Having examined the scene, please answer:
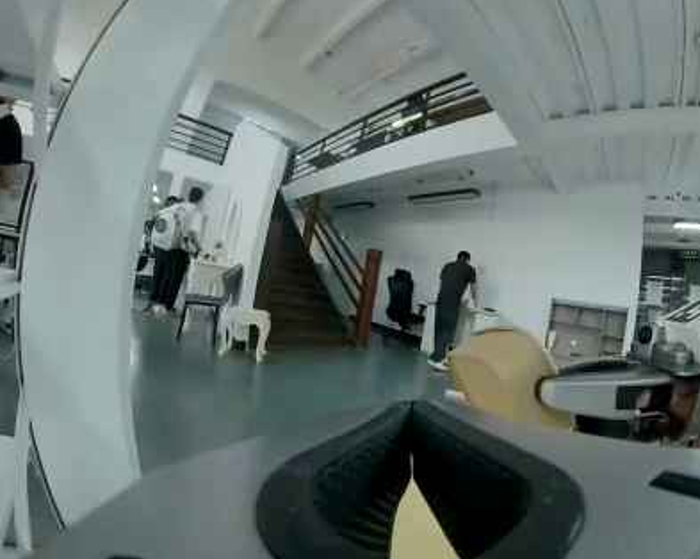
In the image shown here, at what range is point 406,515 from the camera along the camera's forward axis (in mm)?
420

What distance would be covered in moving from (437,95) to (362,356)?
376.0 cm

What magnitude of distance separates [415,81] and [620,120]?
14.841ft

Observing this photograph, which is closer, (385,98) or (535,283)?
(535,283)

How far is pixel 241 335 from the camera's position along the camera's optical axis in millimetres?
2613

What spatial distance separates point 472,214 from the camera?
3.729 meters

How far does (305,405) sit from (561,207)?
12.128 feet

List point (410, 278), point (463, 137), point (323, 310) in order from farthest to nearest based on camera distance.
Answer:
point (410, 278) > point (323, 310) > point (463, 137)

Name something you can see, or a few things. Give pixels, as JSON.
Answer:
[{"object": "container", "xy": [499, 372]}]

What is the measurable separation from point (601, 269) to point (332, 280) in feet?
12.914

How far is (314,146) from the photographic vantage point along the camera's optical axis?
19.059ft

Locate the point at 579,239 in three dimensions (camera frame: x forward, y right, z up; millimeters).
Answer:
(2565, 2821, 503)

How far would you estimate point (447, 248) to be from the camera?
3.959 meters

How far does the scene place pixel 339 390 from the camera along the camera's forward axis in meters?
2.088

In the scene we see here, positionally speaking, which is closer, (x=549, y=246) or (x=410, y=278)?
(x=549, y=246)

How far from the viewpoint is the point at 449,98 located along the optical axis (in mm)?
3079

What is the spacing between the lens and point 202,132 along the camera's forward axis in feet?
16.961

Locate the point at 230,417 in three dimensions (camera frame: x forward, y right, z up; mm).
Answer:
(1500, -735, -817)
